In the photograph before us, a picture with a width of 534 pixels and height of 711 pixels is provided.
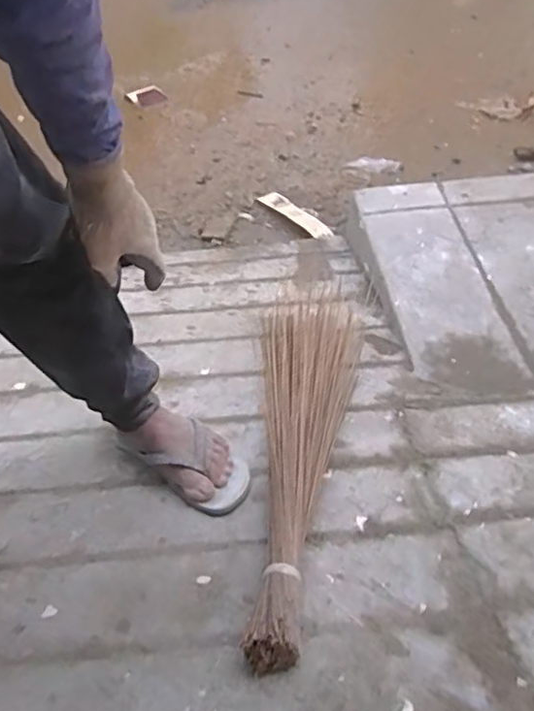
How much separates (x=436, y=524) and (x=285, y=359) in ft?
1.23

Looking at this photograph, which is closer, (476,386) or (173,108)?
(476,386)

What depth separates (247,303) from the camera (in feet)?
4.12

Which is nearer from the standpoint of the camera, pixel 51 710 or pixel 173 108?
pixel 51 710

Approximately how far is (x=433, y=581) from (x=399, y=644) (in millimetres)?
84

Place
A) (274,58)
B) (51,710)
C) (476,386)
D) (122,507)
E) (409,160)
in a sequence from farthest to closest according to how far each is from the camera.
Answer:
(274,58) > (409,160) > (476,386) > (122,507) > (51,710)

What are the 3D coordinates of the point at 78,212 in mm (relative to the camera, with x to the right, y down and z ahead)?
(-163, -123, 521)

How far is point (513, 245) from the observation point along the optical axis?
122.8cm

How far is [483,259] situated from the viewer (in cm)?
121.5

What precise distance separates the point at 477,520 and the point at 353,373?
33.6 centimetres

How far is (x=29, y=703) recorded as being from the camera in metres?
0.59

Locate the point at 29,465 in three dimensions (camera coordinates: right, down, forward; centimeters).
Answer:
(-33.2, 15.3, 86.4)

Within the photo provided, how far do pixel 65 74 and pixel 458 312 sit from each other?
85.2cm

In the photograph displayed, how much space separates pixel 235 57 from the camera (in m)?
2.43

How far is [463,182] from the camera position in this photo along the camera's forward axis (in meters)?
1.40

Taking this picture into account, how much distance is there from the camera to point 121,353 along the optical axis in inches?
29.15

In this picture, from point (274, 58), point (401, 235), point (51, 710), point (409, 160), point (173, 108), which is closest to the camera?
point (51, 710)

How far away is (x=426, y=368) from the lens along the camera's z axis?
3.336ft

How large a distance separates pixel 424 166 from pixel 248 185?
0.53 meters

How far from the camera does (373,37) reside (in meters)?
2.49

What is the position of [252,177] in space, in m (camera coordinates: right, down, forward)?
(-0.042, -0.533, 1.792)

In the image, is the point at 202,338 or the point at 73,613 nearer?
the point at 73,613

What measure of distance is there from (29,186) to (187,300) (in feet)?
2.35
